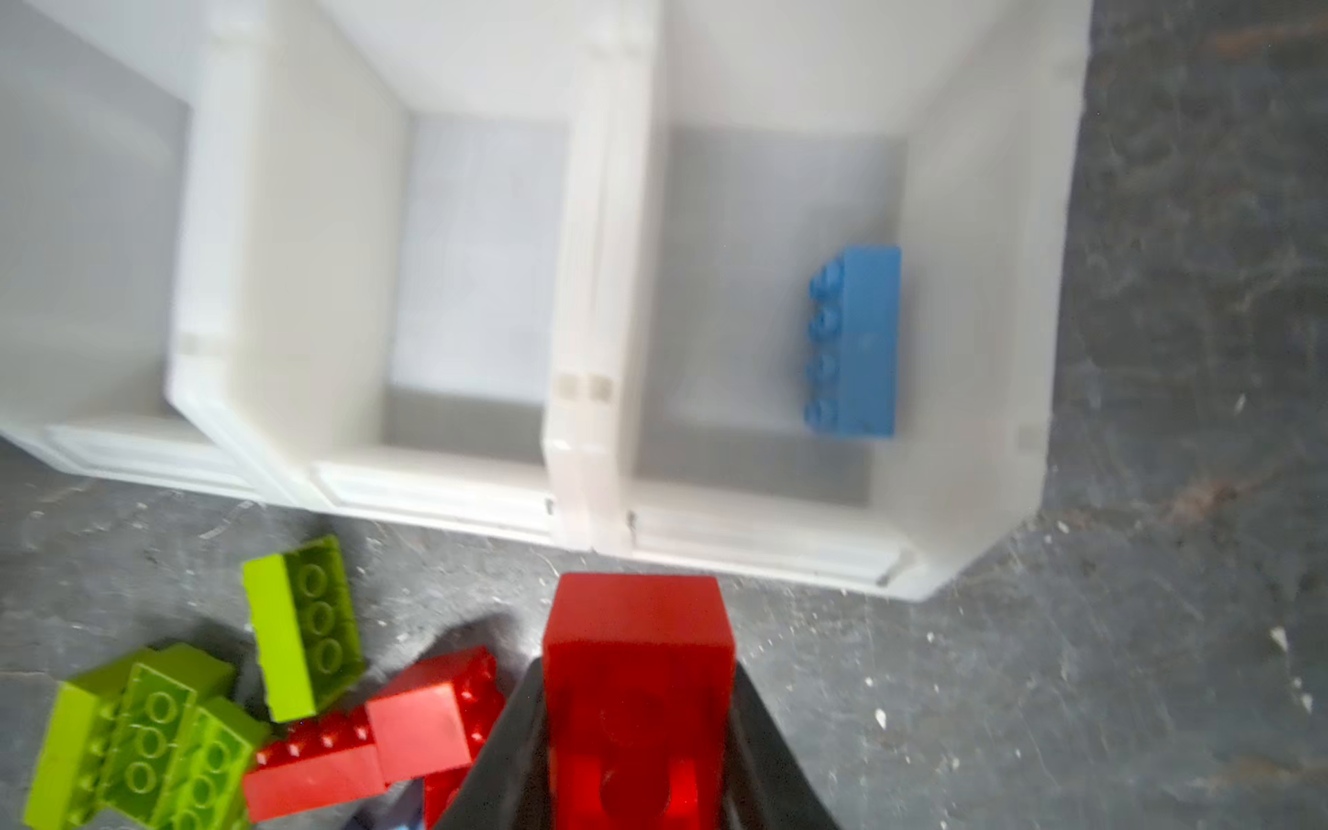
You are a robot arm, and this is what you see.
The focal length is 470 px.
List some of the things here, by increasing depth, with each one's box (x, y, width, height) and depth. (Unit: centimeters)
- blue toy brick: [804, 247, 97, 191], 16.4 cm
- white plastic bin: [587, 0, 504, 599], 19.5 cm
- green toy brick: [243, 536, 122, 186], 19.8 cm
- white plastic bin: [168, 0, 448, 548], 20.3 cm
- green toy brick: [152, 698, 120, 132], 20.6 cm
- green toy brick: [97, 643, 138, 181], 20.9 cm

